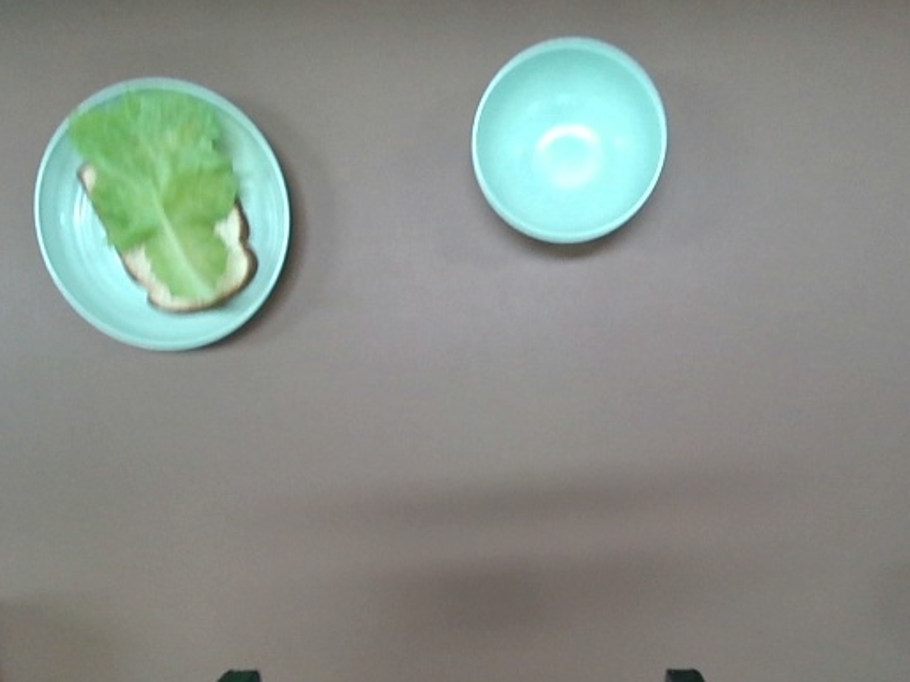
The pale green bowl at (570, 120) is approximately 14 cm in width.
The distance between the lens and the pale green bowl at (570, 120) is 51 cm.
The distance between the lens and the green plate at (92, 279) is 54 cm.
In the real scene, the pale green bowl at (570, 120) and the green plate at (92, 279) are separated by 39 cm, point to point.
